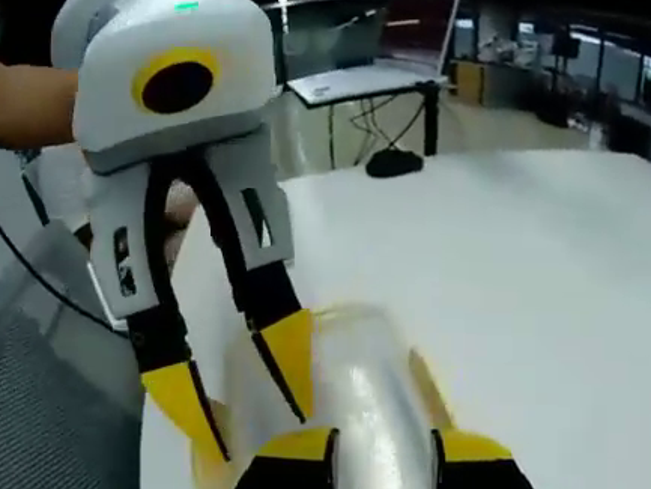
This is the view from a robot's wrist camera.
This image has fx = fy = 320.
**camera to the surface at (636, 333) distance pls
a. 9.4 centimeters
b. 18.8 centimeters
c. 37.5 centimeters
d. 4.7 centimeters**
b.

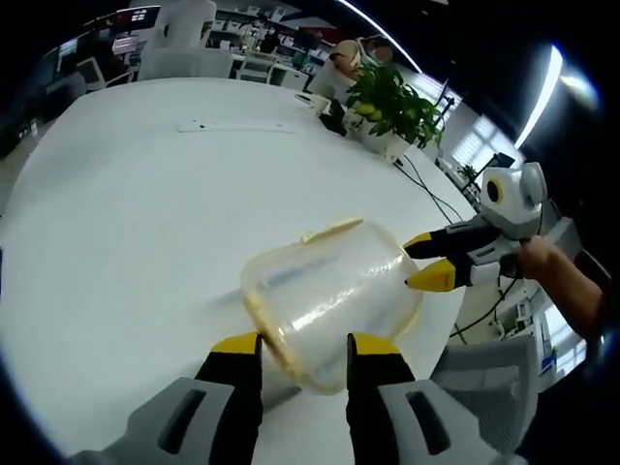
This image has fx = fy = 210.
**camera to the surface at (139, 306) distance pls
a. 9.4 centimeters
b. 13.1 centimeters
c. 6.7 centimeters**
b.

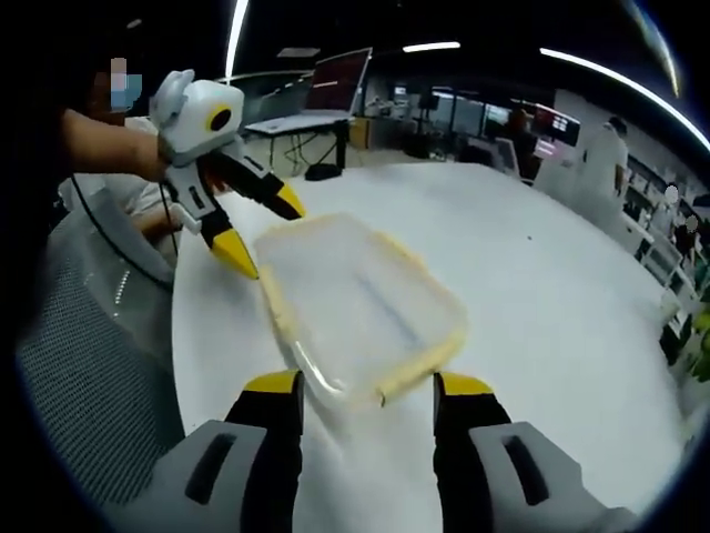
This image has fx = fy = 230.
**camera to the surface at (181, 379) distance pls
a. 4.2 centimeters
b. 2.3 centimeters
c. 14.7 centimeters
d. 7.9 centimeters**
c.

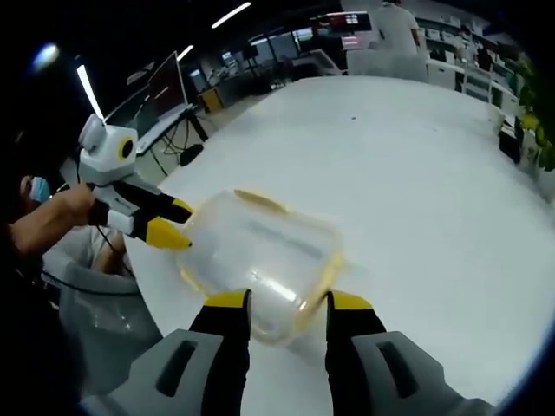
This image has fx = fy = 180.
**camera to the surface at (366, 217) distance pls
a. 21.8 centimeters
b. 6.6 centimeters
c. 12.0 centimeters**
a.

